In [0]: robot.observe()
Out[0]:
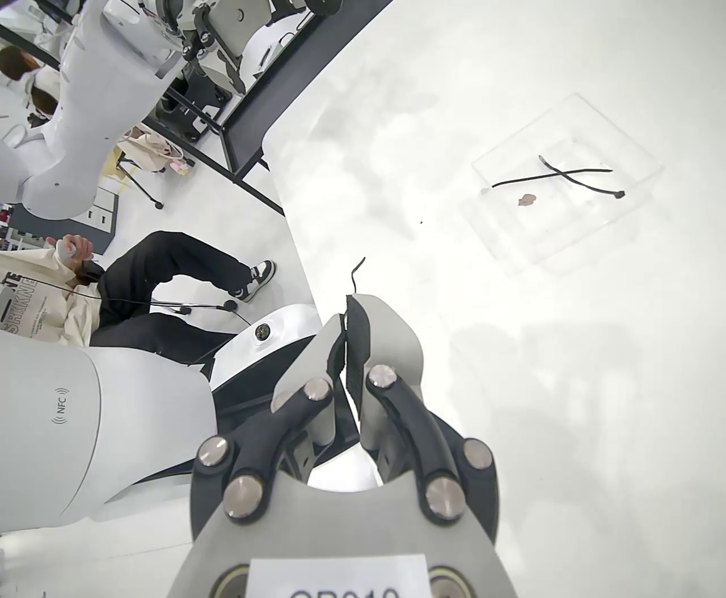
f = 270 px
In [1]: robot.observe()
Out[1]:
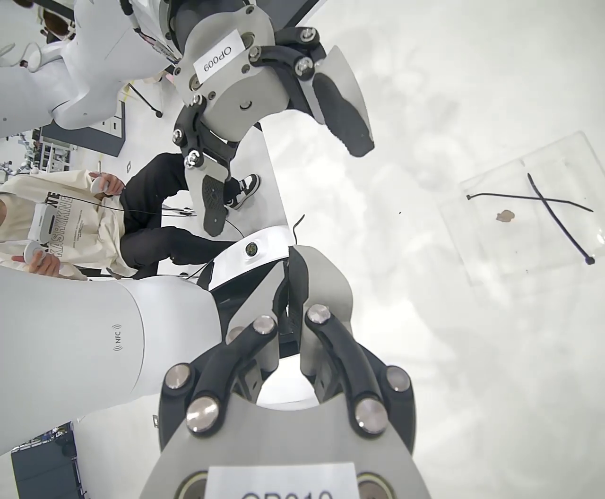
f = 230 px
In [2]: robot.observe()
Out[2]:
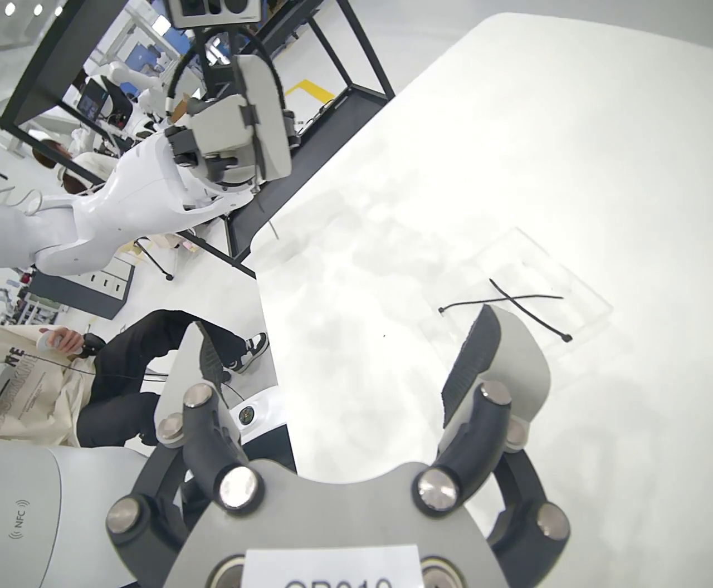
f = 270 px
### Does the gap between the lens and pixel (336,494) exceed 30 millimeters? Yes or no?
Yes

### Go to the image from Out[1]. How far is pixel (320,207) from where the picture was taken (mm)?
336

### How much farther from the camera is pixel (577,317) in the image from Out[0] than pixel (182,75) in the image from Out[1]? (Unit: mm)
62

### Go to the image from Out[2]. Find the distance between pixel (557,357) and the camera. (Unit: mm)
198

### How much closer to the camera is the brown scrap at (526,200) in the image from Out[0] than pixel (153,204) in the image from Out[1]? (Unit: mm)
743

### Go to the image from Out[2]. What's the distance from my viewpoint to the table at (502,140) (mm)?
299

